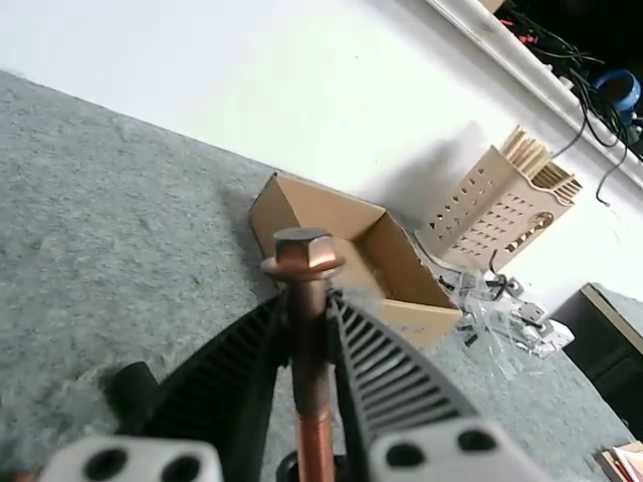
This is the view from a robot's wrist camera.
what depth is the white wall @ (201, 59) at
That's 43.2 centimetres.
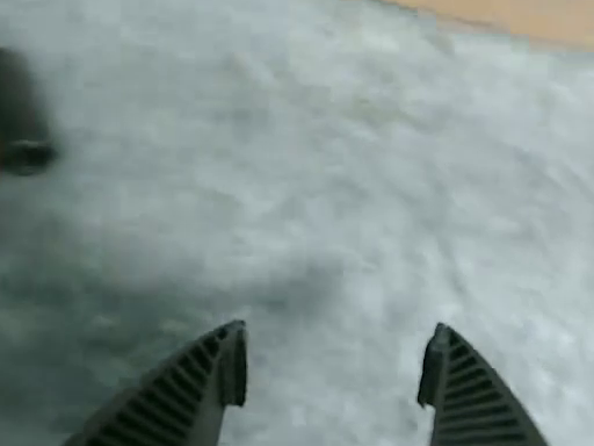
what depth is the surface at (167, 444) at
That's 8.7 centimetres.
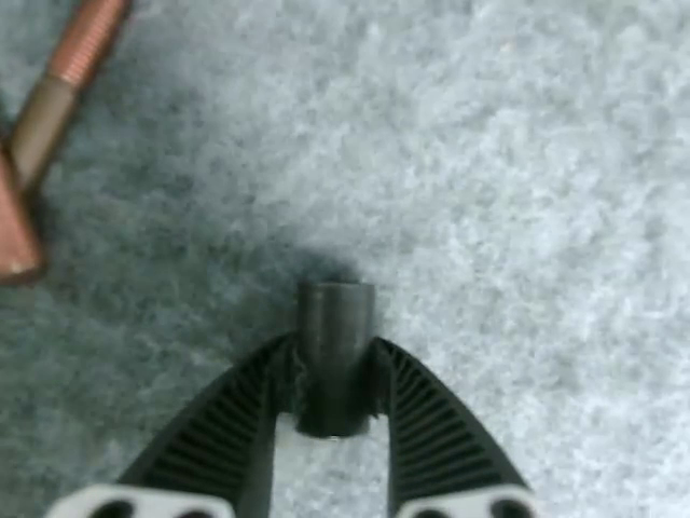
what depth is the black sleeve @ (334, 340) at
That's 10.3 centimetres.
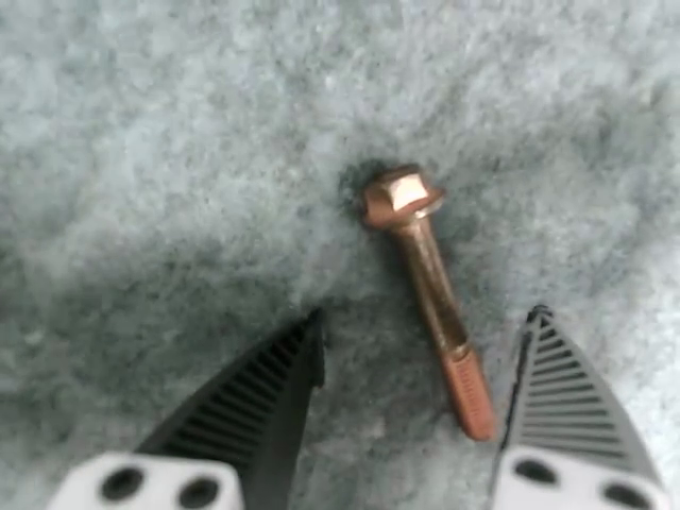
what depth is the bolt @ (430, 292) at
That's 11.1 centimetres.
